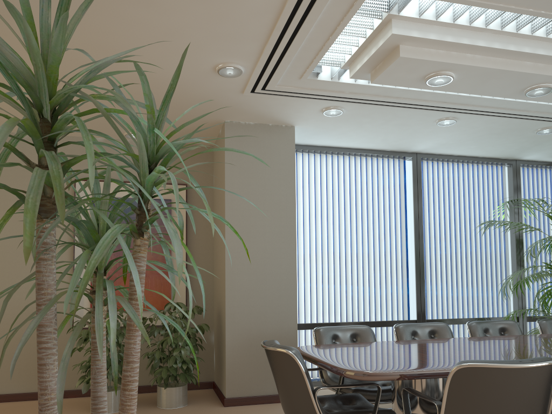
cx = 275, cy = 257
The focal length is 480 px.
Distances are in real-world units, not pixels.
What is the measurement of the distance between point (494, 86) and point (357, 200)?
260cm

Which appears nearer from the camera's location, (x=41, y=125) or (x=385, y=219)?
(x=41, y=125)

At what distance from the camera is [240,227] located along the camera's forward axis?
201 inches

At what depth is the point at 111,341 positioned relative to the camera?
109cm

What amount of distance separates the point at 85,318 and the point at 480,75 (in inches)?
141

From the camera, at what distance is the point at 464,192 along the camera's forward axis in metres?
6.74

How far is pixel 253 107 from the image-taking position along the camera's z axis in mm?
4775

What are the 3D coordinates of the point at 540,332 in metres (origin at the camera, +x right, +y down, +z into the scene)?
(2.85, 0.81, 5.12)

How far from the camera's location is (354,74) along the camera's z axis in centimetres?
382

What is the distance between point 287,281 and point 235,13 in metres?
2.82

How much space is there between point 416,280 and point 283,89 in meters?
3.29

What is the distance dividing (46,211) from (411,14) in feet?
9.65

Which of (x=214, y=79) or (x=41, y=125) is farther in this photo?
(x=214, y=79)

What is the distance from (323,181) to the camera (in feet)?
20.4

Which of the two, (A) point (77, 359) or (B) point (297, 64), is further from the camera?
(A) point (77, 359)

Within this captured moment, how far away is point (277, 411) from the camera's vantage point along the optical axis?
4738 mm

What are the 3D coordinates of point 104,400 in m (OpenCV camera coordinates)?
(-0.46, 0.38, 1.27)

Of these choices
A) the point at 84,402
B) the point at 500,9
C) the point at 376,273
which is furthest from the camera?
the point at 376,273

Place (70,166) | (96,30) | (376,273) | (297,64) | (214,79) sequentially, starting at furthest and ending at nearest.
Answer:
(376,273) > (214,79) > (297,64) > (96,30) > (70,166)

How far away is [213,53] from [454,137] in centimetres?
344

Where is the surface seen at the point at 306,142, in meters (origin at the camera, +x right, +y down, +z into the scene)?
(0.38, -1.44, 5.93)

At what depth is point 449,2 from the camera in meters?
3.10

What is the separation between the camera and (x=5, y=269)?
5.34 m
